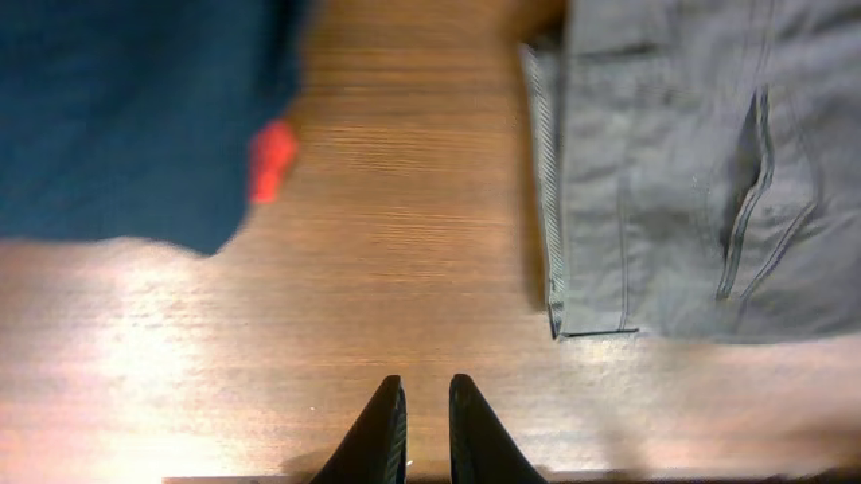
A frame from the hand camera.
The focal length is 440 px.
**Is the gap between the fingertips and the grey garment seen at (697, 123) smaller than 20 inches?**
Yes.

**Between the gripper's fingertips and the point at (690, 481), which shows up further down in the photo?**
The point at (690, 481).

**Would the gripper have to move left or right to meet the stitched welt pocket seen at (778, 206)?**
Right.

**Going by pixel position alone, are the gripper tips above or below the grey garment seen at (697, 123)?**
Below.

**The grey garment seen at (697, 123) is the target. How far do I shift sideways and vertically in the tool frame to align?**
0.129 meters to the right / 0.032 meters up.

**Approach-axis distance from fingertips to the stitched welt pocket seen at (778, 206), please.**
Roughly 0.144 meters.

